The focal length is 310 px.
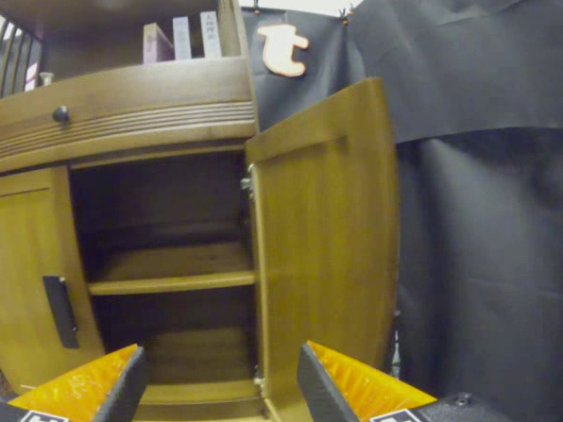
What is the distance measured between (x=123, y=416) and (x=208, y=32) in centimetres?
81.1

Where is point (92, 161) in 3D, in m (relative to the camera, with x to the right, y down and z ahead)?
(-0.268, -0.087, 0.369)

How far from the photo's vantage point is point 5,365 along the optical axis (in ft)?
1.08

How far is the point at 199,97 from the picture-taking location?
1.313 feet

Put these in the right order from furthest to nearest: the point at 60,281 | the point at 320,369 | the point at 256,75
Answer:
the point at 256,75, the point at 60,281, the point at 320,369

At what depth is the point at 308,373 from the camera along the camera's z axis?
126 millimetres

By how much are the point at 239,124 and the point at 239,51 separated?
161 millimetres

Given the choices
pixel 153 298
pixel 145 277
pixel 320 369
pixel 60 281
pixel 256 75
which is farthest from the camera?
pixel 256 75

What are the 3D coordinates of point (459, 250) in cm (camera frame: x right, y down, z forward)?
(50.8, 11.0, 73.6)

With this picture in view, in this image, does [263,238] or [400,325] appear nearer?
[263,238]

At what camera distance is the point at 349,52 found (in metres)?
1.09

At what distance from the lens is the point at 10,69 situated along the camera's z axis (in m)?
0.48

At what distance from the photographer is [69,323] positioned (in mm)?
333

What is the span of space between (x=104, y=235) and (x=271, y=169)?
615mm

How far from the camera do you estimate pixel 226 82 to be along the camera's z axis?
0.41m

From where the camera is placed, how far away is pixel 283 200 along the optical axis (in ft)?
1.06

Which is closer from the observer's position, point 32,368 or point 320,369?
point 320,369

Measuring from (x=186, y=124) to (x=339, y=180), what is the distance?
0.28 meters

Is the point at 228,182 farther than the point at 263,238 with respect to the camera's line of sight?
Yes

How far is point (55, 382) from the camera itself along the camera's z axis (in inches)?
2.96

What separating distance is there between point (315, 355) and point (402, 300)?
1054 mm

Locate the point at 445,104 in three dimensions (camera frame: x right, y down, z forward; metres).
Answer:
(0.476, -0.340, 0.711)

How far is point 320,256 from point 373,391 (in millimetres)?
159
